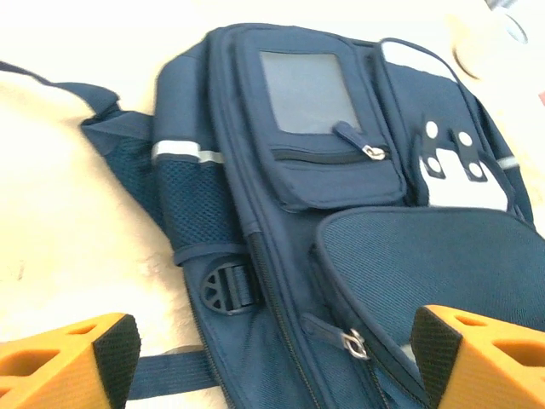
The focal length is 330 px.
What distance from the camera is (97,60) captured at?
278mm

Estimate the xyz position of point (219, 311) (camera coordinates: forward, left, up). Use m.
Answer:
(0.200, 0.030, -0.066)

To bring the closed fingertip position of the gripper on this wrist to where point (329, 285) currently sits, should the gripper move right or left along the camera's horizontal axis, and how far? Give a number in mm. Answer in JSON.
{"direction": "right", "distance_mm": 35}

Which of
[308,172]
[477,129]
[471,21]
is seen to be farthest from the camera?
[471,21]

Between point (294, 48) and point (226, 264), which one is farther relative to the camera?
point (294, 48)

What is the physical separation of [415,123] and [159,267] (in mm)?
249

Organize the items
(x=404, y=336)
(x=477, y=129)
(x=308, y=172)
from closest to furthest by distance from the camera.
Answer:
(x=404, y=336)
(x=308, y=172)
(x=477, y=129)

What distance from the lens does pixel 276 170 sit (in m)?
0.234

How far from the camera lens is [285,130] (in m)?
0.256

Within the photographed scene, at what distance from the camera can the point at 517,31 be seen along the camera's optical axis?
0.503 metres

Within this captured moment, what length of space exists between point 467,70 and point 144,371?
0.598 metres

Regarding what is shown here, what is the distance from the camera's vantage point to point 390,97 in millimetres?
298

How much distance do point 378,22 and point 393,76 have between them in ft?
0.740

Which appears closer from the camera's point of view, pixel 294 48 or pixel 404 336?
pixel 404 336

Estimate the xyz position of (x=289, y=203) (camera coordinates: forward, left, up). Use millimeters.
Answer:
(225, -14, -1)

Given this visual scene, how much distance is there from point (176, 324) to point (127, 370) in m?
0.149

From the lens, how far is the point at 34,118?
0.241 m

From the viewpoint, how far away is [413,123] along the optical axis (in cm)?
29.8

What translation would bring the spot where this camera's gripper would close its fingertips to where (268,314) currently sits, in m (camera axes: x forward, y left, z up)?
(0.118, 0.001, -0.038)

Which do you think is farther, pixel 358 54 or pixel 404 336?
pixel 358 54

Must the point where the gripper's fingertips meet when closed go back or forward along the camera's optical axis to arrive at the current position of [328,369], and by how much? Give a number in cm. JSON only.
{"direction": "forward", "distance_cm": 9.3}

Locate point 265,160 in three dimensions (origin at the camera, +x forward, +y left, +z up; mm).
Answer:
(234, 3, 29)

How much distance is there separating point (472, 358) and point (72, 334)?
8.7 centimetres

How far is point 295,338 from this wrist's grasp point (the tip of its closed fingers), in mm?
112

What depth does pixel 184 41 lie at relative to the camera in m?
0.322

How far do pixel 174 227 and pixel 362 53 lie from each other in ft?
0.771

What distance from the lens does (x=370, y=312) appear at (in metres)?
0.186
